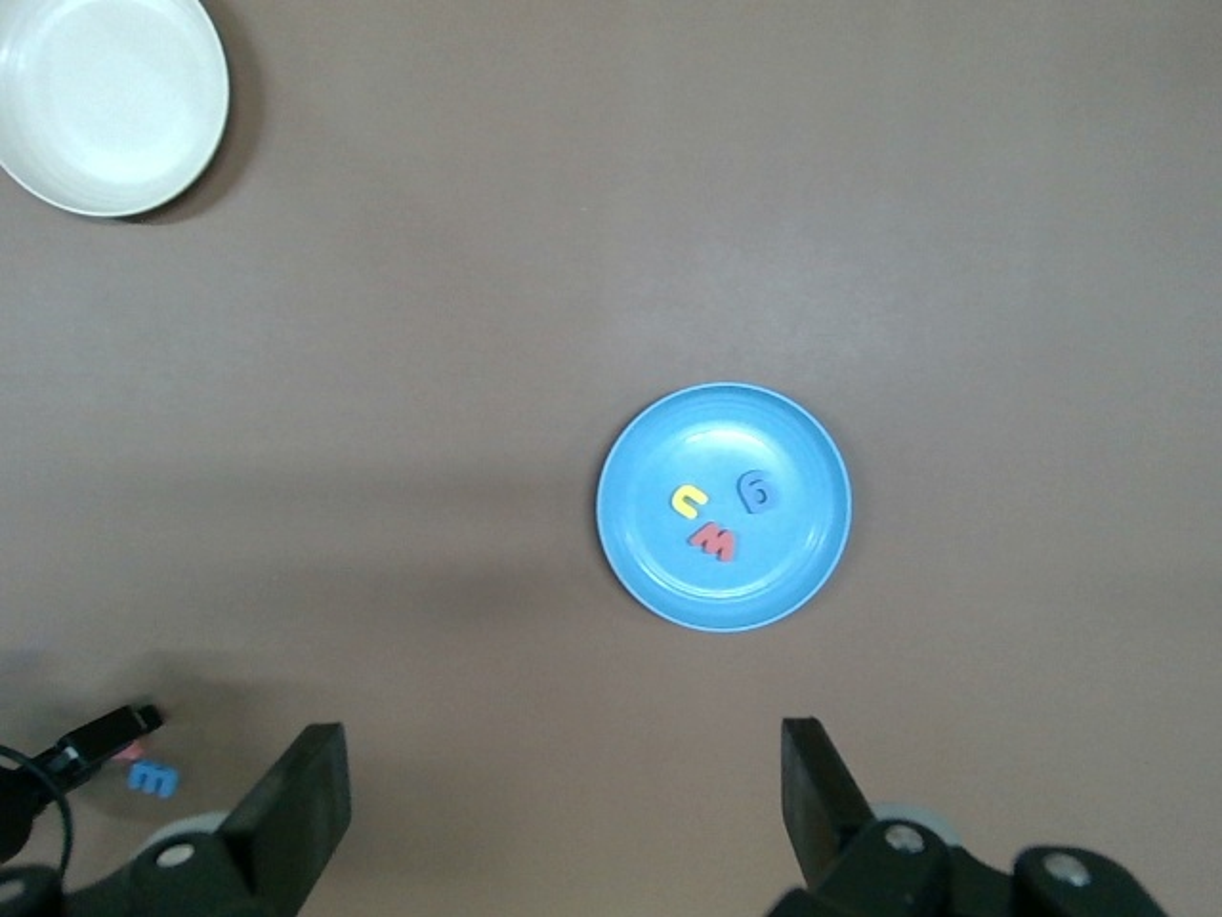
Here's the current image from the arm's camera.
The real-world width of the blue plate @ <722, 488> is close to 19.8cm.
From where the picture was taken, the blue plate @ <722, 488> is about 59.2cm away.
